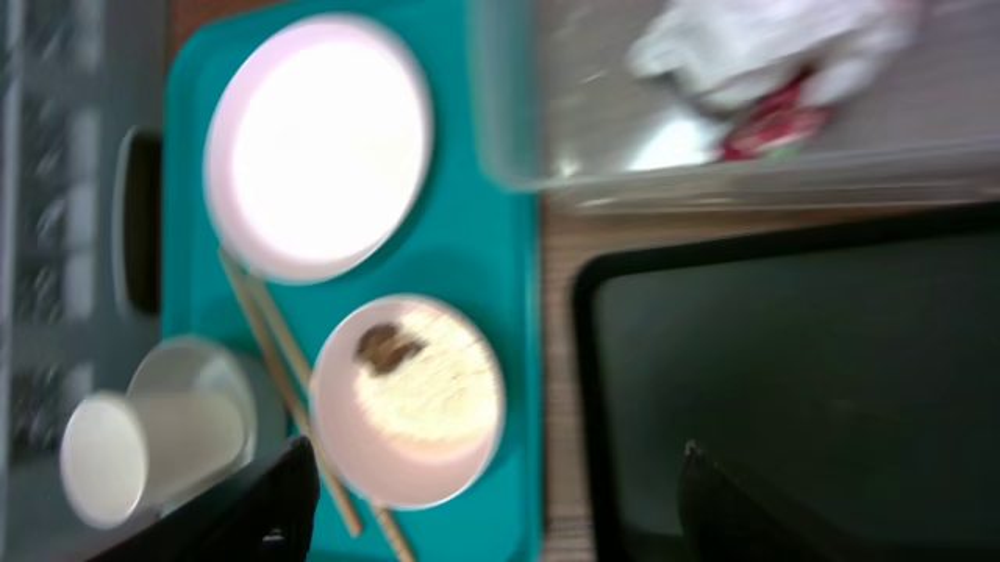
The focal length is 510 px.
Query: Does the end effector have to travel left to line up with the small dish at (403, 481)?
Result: yes
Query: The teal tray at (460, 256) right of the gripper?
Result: no
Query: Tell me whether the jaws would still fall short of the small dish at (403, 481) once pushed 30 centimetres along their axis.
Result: no
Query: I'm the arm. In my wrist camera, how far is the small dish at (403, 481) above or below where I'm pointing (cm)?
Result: 17.4 centimetres down
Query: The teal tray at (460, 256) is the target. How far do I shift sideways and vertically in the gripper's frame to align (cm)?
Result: 2.5 centimetres left, 5.5 centimetres down
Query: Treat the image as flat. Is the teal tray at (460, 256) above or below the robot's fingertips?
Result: above
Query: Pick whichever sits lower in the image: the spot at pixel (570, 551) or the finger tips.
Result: the spot at pixel (570, 551)
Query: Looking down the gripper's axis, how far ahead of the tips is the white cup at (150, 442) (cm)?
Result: 16.5 centimetres
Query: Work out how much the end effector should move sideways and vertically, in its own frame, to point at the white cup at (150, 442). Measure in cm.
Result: 21.2 centimetres left, 14.7 centimetres down
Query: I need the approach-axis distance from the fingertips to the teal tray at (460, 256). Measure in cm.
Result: 23.9 centimetres
